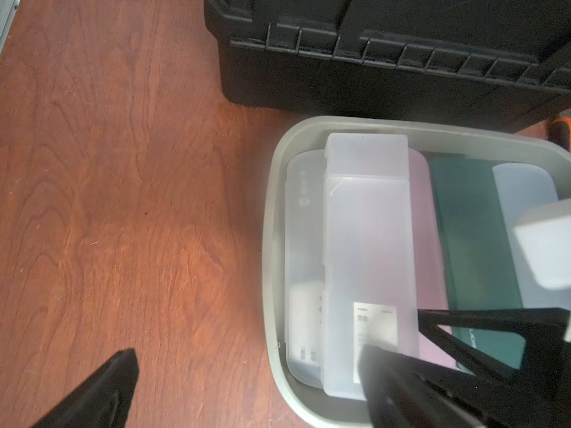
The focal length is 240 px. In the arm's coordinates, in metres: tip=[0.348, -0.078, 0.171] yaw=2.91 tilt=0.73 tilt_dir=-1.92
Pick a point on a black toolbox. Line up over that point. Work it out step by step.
Black toolbox: at (492, 64)
Spot straight below the gripper: (235, 314)
Gap right in the image ≈ 0.218 m
Gap up in the image ≈ 0.200 m
Image right, in the arm's axes = (cos(yaw), sin(yaw)) = (cos(2.91), sin(2.91)) = (-0.973, 0.230)
Image up, in the arm's axes = (-sin(yaw), cos(yaw)) = (-0.230, -0.973)
Move = gap right * image right + gap up * image up = 0.218 * (-0.973, 0.230) + 0.200 * (-0.230, -0.973) = (-0.258, -0.144) m
Target = tip + move = (0.348, -0.078) + (-0.258, -0.144) = (0.090, -0.222) m
Distance to move = sqrt((-0.258)^2 + (-0.144)^2) = 0.295 m
Lined up already (within 0.02 m)? 0.295 >= 0.02, so no
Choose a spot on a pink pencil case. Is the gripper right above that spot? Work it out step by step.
Pink pencil case: at (430, 283)
Spot straight below the gripper: (235, 314)
Gap right in the image ≈ 0.186 m
Gap up in the image ≈ 0.029 m
Image right, in the arm's axes = (cos(yaw), sin(yaw)) = (cos(2.91), sin(2.91)) = (-0.973, 0.230)
Image up, in the arm's axes = (-sin(yaw), cos(yaw)) = (-0.230, -0.973)
Move = gap right * image right + gap up * image up = 0.186 * (-0.973, 0.230) + 0.029 * (-0.230, -0.973) = (-0.188, 0.015) m
Target = tip + move = (0.348, -0.078) + (-0.188, 0.015) = (0.160, -0.063) m
Distance to move = sqrt((-0.188)^2 + 0.015^2) = 0.189 m
Lined up (within 0.02 m)? 0.189 >= 0.02, so no
